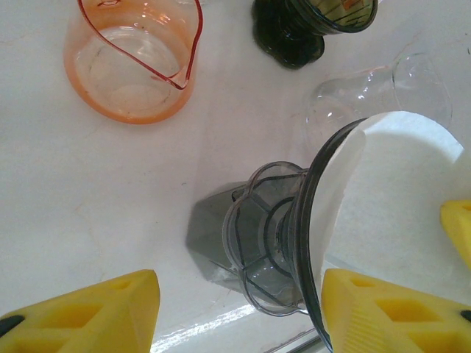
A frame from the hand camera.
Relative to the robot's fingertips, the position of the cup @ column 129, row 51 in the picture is higher.
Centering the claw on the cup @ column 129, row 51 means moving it 3.9 inches to the left and 2.4 inches up.
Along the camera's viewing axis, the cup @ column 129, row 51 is 10.1 inches out.
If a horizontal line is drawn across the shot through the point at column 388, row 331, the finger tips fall above it.
